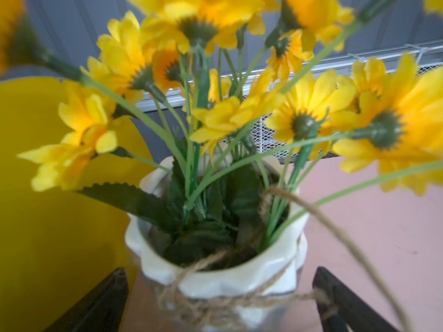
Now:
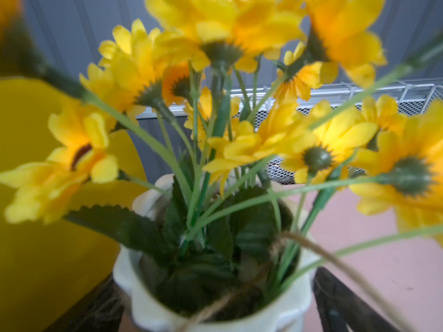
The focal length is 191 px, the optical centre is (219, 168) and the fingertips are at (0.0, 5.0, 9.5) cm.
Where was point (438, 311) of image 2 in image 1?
[442, 271]
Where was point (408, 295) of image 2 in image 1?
[412, 258]
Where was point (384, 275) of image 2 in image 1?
[389, 241]
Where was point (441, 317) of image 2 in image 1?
out of view
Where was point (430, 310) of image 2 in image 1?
[434, 271]
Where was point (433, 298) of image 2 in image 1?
[438, 260]
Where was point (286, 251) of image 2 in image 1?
[273, 209]
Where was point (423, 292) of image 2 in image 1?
[426, 254]
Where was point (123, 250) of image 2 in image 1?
[132, 221]
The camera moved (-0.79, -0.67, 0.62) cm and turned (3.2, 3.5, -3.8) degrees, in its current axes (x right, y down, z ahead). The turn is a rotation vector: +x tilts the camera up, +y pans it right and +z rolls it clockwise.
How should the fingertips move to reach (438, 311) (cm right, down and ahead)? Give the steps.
Match in image 1: (442, 271)
Lens distortion: small
Without the rotation = (442, 271) rotated by (-3.2, -3.5, 3.8) degrees = (416, 292)
Parallax in x = 416 - 438 = -22 px
Pixels from centre = 416 - 219 = 197 px
Depth = (focal length * move right - pixels from centre * move ahead) / parallax = (191 * (-0.79) - 197 * 0.62) / (-22) = (-150.89 - 122.14) / (-22) = -273.03 / (-22) = 12.4 cm
Right of the camera ≈ 14.4 cm
Down from the camera ≈ 8.7 cm
Offset = (right, down, depth) - fingertips = (14.4, 8.7, 12.4) - (0.0, 5.0, 9.5) = (14.4, 3.7, 2.9) cm
Between the fingers? no
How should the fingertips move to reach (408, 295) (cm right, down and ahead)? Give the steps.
Match in image 1: (412, 258)
Lens distortion: small
Without the rotation = (412, 258) rotated by (-3.2, -3.5, 3.8) degrees = (388, 278)
Parallax in x = 388 - 408 = -20 px
Pixels from centre = 388 - 219 = 169 px
Depth = (focal length * move right - pixels from centre * move ahead) / parallax = (191 * (-0.79) - 169 * 0.62) / (-20) = (-150.89 - 104.78) / (-20) = -255.67 / (-20) = 12.8 cm
Right of the camera ≈ 12.8 cm
Down from the camera ≈ 8.0 cm
Offset = (right, down, depth) - fingertips = (12.8, 8.0, 12.8) - (0.0, 5.0, 9.5) = (12.8, 3.0, 3.3) cm
Between the fingers? no
